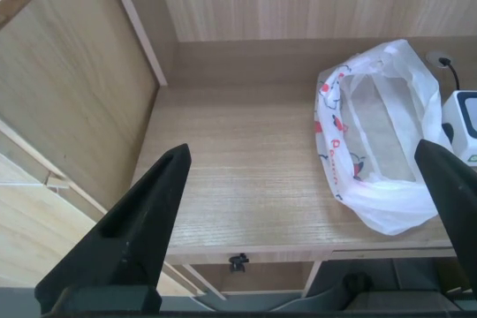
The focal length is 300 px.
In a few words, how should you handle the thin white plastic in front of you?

Pinch gently and avoid tearing it.

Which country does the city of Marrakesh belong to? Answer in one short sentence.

Marrakesh is in Morocco.

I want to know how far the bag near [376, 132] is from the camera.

20.4in.

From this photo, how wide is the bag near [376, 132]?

8.0in.

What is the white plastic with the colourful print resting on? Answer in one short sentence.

It is resting on a light wooden surface.

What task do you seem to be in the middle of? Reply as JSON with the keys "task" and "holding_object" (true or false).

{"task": "possibly reaching toward or working around an open plastic-lined container on a wooden surface", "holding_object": false}

